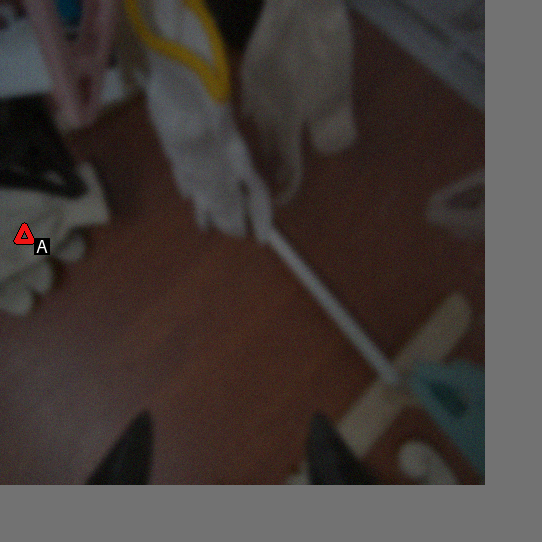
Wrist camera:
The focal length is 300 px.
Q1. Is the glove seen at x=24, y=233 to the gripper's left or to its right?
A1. left

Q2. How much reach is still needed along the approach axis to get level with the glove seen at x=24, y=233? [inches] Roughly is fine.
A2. 8 in

